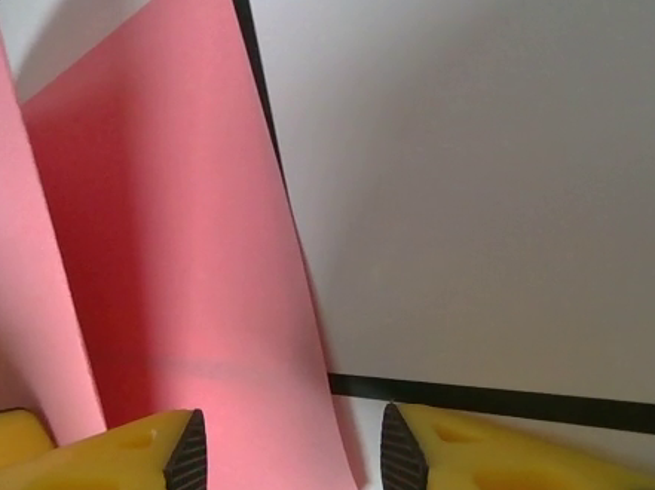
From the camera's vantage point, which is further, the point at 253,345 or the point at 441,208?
the point at 253,345

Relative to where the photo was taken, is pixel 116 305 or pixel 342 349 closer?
pixel 342 349

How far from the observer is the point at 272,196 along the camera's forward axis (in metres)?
0.10

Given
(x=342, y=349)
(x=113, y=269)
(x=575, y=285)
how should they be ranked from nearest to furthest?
1. (x=575, y=285)
2. (x=342, y=349)
3. (x=113, y=269)

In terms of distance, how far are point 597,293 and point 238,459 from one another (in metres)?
0.08

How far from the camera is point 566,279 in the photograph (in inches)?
3.02

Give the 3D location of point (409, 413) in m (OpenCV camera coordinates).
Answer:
(0.012, 0.024, 0.086)

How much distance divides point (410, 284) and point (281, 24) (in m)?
0.05

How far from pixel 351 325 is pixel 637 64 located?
0.06 meters

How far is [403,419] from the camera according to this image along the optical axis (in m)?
0.09

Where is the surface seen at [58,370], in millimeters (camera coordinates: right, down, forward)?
(-55, 26, 117)

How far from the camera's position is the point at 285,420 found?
0.11 m

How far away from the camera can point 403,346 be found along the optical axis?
0.309 feet

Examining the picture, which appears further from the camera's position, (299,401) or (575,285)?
(299,401)

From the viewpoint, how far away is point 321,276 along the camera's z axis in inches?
3.97

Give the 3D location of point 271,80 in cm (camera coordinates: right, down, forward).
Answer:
(-1.0, -2.8, 9.8)

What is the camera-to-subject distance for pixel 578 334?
77 mm

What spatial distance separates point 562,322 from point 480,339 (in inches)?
0.46

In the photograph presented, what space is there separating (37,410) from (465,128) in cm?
10.9

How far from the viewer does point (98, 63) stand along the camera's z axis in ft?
0.41

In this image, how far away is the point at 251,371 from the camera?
0.381 ft

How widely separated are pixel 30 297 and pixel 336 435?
0.07 metres

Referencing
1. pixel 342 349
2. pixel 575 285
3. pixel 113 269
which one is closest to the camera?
pixel 575 285
